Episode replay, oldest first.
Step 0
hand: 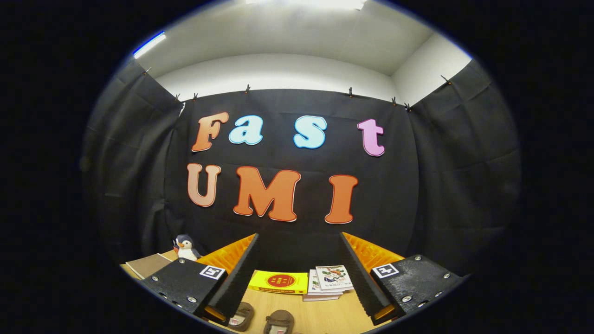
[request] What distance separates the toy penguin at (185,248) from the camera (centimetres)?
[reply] 52.9
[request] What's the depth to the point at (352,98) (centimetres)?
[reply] 94.4
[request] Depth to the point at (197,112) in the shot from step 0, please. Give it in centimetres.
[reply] 97.5
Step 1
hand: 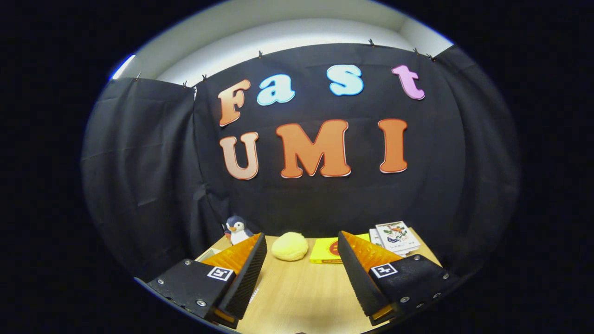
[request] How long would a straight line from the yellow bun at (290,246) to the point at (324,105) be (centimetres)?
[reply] 78.1
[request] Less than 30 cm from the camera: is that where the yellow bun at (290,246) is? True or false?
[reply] False.
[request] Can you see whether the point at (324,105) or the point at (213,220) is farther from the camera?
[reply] point at (213,220)
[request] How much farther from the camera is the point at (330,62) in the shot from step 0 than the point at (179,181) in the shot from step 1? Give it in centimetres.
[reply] 50.7
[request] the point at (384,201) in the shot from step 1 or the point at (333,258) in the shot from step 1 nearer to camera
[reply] point at (333,258) in the shot from step 1
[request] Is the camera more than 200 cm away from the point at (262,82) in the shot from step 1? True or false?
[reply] False.
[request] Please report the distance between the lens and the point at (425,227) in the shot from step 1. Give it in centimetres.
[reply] 63.4
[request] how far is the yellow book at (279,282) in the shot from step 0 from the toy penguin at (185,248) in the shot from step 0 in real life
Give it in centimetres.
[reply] 52.2
